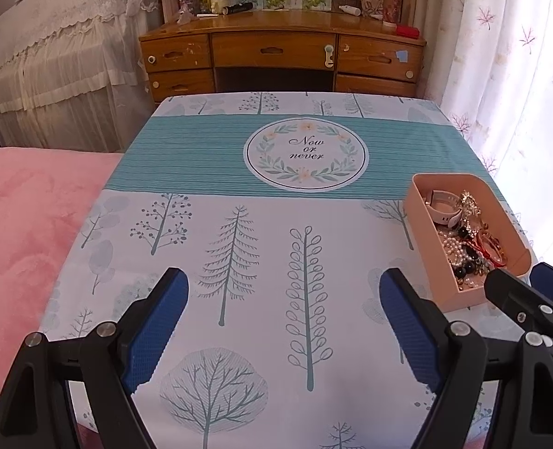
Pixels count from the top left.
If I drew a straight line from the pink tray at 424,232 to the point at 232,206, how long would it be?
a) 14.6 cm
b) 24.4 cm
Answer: b
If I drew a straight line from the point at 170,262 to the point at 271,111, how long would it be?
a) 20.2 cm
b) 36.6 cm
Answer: b
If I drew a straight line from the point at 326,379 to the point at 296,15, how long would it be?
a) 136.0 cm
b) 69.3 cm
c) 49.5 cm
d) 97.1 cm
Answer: a
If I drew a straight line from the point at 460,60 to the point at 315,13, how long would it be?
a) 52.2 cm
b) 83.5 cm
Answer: b
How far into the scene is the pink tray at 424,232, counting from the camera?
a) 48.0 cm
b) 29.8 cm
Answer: b
